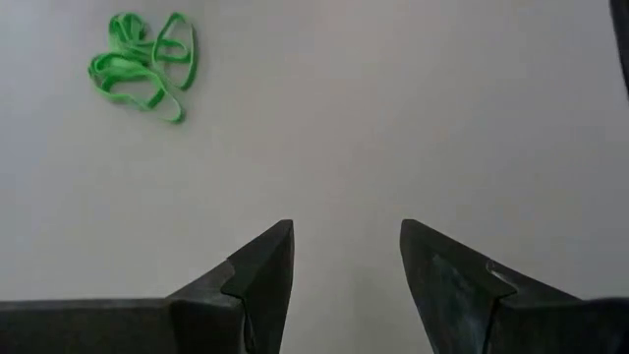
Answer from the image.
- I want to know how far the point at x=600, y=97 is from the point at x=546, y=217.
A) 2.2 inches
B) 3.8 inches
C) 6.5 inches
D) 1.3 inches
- B
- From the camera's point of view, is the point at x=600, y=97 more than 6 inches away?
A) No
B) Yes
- B
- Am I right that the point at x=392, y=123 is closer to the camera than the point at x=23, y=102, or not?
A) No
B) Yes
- B
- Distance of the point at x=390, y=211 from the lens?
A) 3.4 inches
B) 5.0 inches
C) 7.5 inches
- C
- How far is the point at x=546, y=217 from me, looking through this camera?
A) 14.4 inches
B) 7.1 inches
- B
